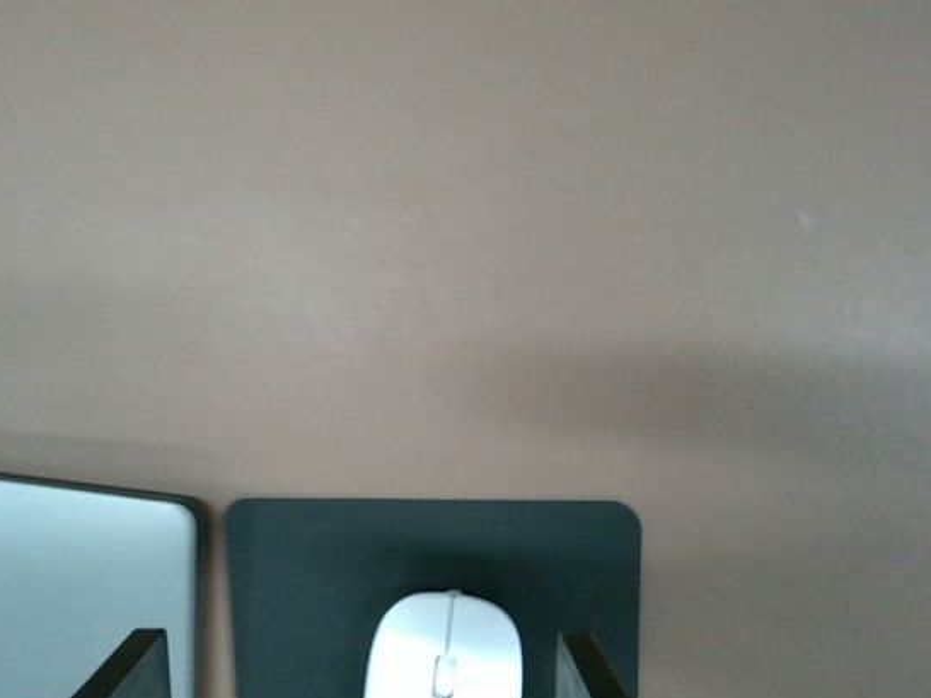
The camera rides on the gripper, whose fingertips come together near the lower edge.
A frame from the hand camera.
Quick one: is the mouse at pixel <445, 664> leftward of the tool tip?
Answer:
nope
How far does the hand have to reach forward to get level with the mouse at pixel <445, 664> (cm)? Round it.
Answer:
roughly 7 centimeters
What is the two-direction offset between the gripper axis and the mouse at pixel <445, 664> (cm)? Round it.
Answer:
right 3 centimeters and down 4 centimeters
